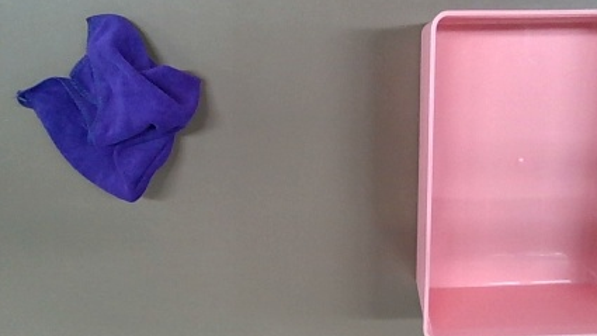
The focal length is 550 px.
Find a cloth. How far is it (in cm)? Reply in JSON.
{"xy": [114, 121], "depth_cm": 54.2}
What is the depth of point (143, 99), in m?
0.53
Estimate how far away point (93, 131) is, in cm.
55.3
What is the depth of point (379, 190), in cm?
61.0
